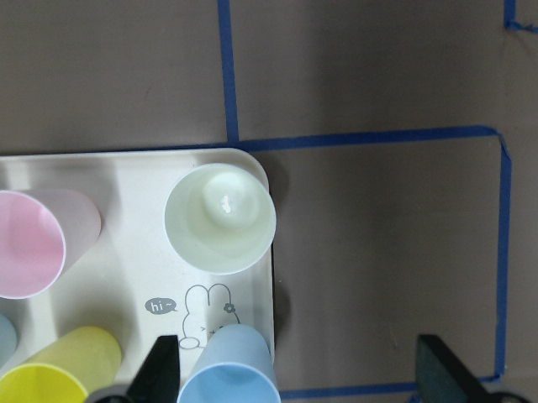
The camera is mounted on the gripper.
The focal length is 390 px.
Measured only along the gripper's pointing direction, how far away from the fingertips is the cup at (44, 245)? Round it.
Looks like 17 centimeters.
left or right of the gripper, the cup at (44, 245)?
Looks like left.
